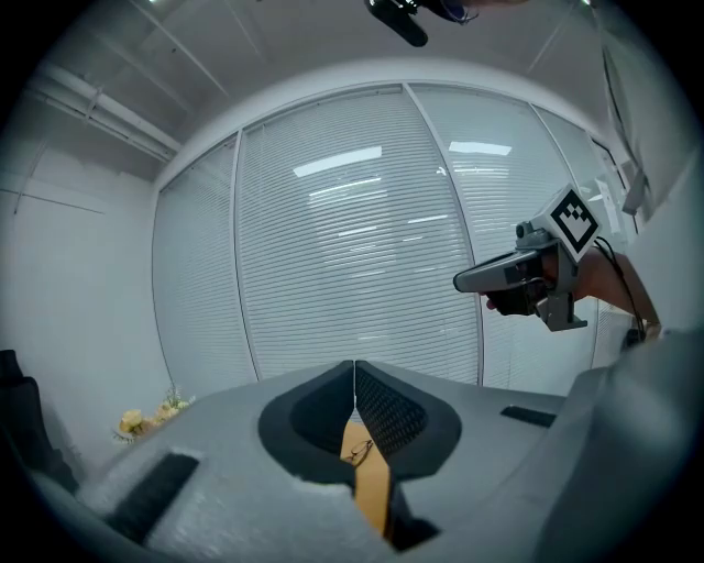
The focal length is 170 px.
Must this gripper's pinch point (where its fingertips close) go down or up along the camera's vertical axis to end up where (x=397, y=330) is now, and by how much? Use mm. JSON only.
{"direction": "down", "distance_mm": 158}

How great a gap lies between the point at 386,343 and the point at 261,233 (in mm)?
779

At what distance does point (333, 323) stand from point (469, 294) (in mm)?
594

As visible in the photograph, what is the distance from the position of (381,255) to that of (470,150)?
0.740 m

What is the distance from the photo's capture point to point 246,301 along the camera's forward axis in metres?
0.745

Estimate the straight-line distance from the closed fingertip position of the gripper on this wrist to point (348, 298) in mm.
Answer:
581

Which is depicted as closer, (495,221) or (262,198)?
(495,221)

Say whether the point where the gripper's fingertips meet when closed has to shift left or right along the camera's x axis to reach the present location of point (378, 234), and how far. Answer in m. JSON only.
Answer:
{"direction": "right", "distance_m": 0.100}

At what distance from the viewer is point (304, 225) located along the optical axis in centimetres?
71.6

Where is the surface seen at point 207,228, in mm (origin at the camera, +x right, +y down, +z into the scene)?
(-872, -309, 781)

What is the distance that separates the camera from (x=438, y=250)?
64.0cm

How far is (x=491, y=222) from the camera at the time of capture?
23.66 inches

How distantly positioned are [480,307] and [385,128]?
0.983 metres

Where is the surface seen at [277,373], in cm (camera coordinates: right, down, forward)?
(-37.8, 47.2, 72.7)

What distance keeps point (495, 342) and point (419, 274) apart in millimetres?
489

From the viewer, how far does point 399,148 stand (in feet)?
2.174

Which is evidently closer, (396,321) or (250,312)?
(396,321)

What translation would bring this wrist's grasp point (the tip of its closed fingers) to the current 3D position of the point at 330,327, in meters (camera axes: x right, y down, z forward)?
(-0.105, 0.153, 0.588)

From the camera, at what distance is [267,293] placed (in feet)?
2.410

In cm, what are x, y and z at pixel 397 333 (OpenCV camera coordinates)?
(18.5, 22.6, 65.9)

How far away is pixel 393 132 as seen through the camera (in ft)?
2.189

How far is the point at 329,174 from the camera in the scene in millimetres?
705

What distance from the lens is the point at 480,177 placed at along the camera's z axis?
0.604 metres

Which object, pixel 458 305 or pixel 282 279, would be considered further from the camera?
pixel 282 279

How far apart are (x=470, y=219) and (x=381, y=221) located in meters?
0.395
